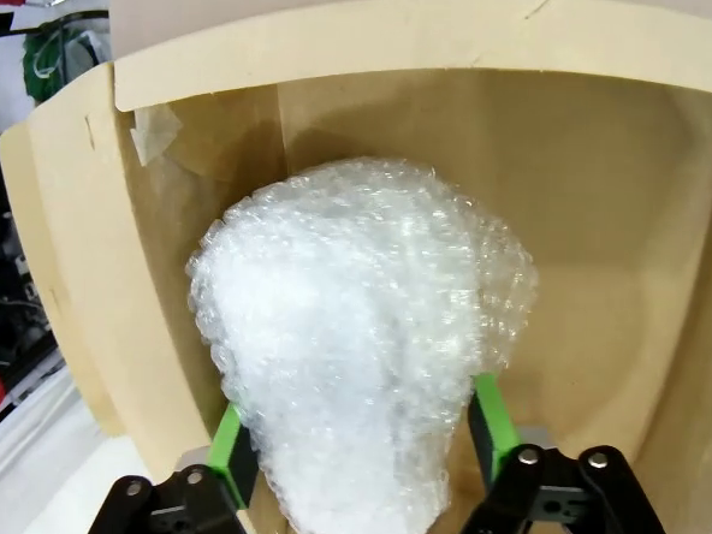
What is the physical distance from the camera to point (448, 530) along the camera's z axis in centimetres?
20.6

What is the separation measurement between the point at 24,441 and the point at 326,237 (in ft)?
5.197

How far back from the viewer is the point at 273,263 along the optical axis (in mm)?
102

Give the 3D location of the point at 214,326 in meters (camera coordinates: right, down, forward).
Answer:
(-0.039, 0.016, 0.114)

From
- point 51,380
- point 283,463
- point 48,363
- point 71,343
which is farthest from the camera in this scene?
point 48,363

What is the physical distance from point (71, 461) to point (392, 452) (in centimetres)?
136.4

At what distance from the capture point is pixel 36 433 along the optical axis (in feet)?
3.682

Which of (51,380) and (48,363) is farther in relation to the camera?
(48,363)

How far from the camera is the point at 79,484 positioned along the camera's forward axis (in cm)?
98.9

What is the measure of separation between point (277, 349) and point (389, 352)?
0.092 ft

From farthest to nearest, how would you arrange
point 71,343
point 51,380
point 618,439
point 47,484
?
point 51,380 > point 47,484 > point 71,343 > point 618,439

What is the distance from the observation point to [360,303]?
10.0cm

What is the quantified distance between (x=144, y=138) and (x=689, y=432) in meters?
0.221

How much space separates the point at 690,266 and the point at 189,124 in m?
0.191

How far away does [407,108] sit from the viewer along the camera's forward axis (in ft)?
0.500

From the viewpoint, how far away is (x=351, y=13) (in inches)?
2.63

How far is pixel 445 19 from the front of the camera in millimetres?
62

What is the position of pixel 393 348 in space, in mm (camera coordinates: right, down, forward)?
(9, 19, 103)

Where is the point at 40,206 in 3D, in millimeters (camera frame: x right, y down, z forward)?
(-184, -36, 207)

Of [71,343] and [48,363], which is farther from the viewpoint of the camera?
[48,363]

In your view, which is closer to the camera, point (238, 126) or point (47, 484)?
point (238, 126)

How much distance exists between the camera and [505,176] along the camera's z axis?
0.503 feet

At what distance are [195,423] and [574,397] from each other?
0.168 metres
